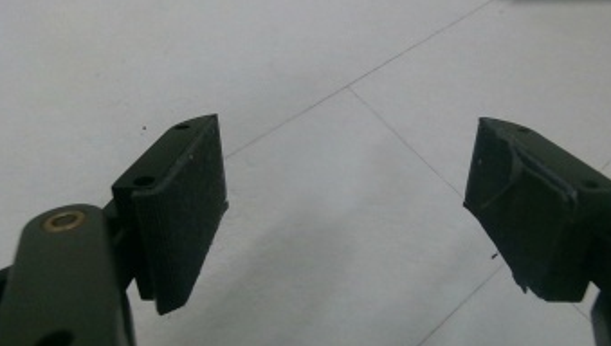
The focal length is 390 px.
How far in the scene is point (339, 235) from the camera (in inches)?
5.31

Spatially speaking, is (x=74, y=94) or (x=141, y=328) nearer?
(x=141, y=328)

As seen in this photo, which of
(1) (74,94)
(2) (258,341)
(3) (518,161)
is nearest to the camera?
(3) (518,161)

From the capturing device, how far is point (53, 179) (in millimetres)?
145

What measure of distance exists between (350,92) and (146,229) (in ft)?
0.37

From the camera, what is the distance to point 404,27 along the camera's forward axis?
0.19m

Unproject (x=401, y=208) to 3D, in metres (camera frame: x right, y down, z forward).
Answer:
(0.035, 0.013, 0.140)

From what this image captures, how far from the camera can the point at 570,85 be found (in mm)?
169

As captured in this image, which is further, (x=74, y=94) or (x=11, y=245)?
(x=74, y=94)

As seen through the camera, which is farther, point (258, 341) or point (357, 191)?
point (357, 191)

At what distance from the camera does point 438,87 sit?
169 mm

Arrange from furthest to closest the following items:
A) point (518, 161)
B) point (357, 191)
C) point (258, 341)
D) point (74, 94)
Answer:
point (74, 94) > point (357, 191) > point (258, 341) > point (518, 161)

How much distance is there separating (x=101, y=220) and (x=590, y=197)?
92 mm

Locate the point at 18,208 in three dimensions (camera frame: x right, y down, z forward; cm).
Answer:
(-10.0, 1.2, 13.9)

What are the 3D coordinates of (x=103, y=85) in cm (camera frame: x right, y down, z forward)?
(-8.4, -3.7, 16.8)

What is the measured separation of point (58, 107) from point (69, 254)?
0.393 ft

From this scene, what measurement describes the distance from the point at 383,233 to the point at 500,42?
116mm

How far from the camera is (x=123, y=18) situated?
0.617 ft

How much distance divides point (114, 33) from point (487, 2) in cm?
18.2

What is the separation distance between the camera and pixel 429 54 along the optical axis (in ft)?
0.58

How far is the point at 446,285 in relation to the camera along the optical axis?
0.413 ft

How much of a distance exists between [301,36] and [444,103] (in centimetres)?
7.2

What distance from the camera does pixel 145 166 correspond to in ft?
0.27
